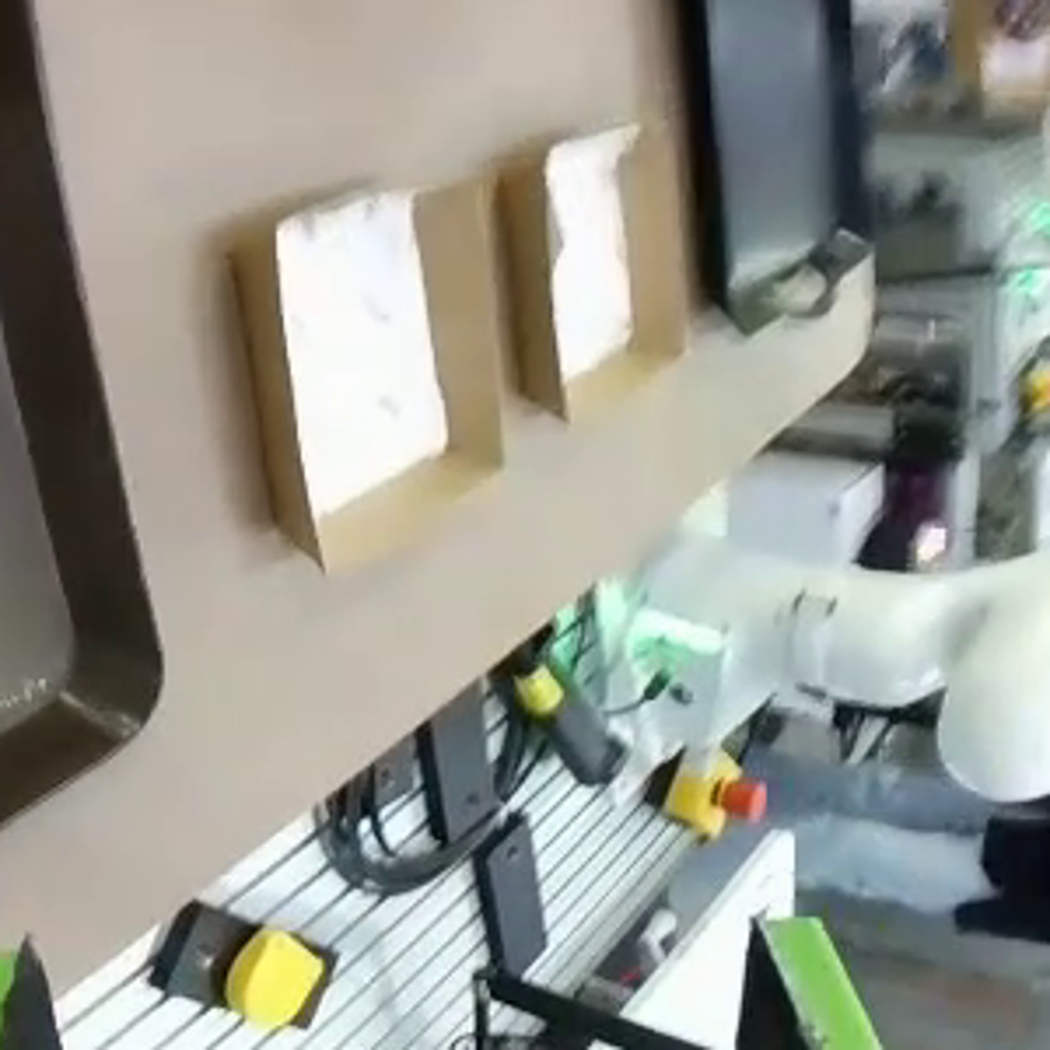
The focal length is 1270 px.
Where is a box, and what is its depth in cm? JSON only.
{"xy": [365, 292], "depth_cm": 54.0}
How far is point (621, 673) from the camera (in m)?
1.04
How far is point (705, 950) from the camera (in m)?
1.24
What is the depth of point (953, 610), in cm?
96.2
